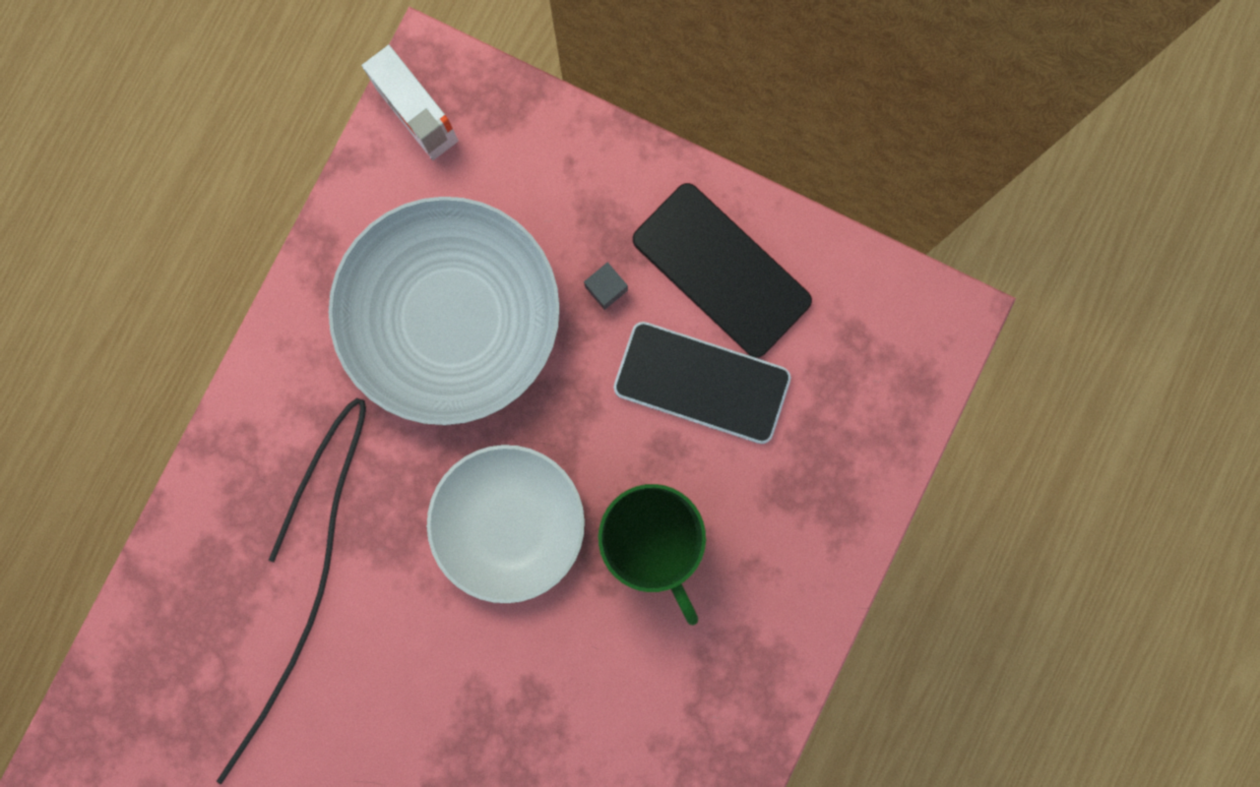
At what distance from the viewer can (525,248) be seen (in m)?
1.047

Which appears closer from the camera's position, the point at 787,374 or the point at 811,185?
the point at 787,374

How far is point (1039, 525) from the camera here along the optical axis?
6.267 ft

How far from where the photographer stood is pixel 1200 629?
1.895 metres

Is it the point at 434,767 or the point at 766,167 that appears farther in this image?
the point at 766,167

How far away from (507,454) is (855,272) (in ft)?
1.111

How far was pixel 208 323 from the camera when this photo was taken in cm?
194.1

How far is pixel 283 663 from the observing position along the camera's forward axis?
104.9 cm

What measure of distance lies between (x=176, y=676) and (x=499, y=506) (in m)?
0.307

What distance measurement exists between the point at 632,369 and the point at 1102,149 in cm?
122.6

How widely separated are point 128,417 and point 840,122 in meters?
1.171

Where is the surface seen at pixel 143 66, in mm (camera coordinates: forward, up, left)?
(1980, 521, 775)

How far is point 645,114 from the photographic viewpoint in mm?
1868

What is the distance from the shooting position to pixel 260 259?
1.951 m

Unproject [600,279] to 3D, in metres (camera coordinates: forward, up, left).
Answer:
(1.051, 0.096, 0.025)

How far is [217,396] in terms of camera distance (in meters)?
1.070

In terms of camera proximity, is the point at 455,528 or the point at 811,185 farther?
the point at 811,185
